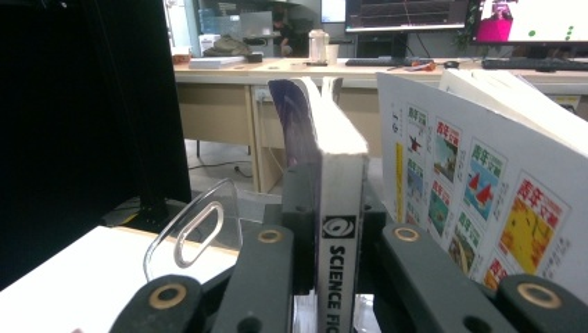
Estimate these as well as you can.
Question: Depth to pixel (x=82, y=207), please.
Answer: 1301 mm

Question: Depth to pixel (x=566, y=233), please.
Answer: 86 mm

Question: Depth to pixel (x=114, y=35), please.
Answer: 1166 mm

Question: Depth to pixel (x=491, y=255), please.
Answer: 123 mm

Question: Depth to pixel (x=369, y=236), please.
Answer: 79 mm

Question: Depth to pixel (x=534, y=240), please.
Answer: 99 mm

